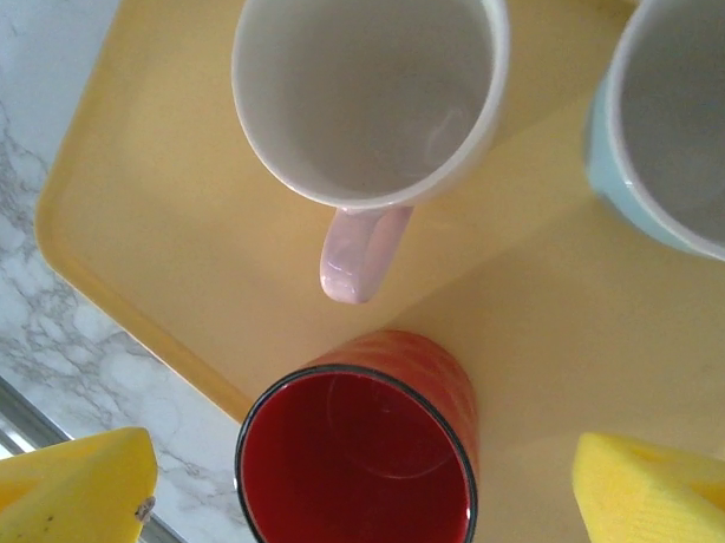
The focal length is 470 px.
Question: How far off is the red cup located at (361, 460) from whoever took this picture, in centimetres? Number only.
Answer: 24.1

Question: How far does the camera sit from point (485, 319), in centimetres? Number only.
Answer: 22.5

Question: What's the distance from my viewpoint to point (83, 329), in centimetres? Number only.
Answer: 30.2

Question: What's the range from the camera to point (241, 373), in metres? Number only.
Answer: 0.266

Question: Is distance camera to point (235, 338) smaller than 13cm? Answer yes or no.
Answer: No.

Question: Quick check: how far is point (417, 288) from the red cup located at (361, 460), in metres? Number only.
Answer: 0.095

